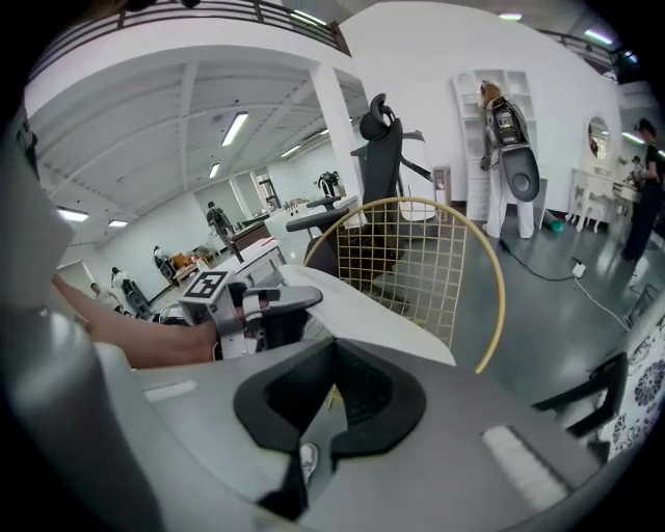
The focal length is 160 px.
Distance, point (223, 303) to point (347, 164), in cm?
209.3
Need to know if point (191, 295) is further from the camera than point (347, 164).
no
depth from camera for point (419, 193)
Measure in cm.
137.2
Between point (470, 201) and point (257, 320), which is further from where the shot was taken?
point (470, 201)
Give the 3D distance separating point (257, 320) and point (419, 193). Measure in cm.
169.4
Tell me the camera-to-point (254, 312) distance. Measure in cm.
17.5
